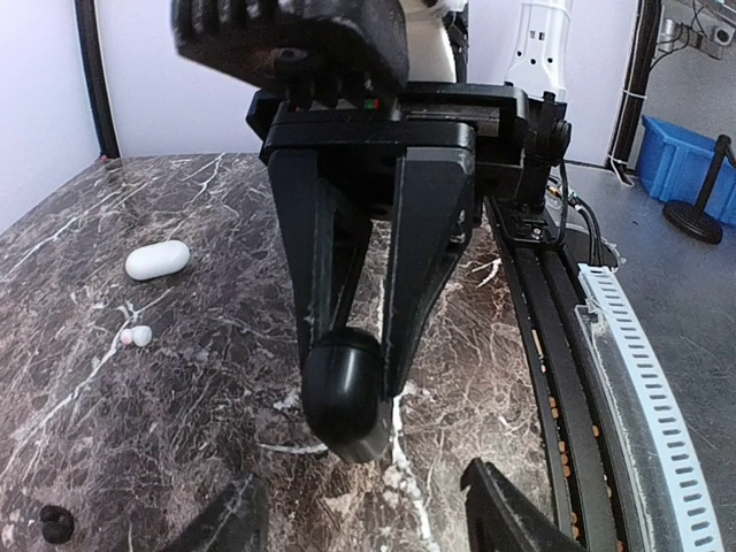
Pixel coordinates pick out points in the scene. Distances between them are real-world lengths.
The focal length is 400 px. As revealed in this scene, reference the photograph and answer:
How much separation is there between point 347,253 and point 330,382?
52 mm

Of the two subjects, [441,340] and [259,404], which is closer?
[259,404]

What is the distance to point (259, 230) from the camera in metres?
0.419

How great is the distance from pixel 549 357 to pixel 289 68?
283mm

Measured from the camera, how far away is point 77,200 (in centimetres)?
50.3

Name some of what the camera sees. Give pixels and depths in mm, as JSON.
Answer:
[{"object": "blue bin", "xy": [684, 161], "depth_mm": 458}, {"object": "white case", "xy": [158, 259], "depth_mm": 344}]

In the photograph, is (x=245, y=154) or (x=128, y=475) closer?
(x=128, y=475)

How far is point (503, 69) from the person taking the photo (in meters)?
0.545

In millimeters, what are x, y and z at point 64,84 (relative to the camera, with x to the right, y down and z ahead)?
(-558, -368, 543)

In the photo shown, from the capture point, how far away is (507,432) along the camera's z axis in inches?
9.02

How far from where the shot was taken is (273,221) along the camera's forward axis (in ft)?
1.430

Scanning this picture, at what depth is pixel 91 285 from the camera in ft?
1.119

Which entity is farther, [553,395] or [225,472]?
[553,395]

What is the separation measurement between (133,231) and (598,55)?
0.750 meters

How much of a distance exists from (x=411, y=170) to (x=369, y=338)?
52 millimetres

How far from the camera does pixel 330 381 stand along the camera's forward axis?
111 millimetres

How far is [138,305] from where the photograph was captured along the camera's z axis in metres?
0.320

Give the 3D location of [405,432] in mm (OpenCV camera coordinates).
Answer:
(29, 97, 233)
